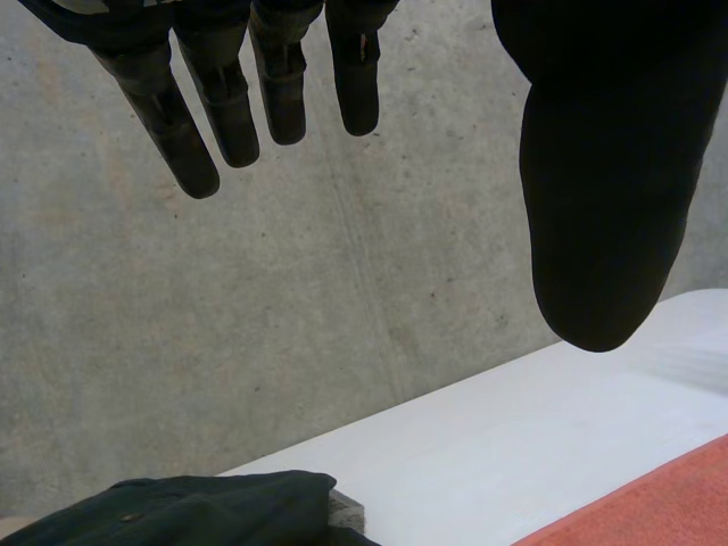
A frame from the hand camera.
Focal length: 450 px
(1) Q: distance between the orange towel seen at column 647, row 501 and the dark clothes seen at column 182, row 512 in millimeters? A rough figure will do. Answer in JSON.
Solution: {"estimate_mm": 359}
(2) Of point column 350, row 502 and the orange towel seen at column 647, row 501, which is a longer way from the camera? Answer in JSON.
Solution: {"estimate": "point column 350, row 502"}
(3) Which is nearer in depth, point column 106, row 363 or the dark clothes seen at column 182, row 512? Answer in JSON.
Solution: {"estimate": "dark clothes seen at column 182, row 512"}
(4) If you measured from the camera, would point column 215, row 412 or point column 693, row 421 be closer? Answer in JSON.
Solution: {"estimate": "point column 693, row 421"}
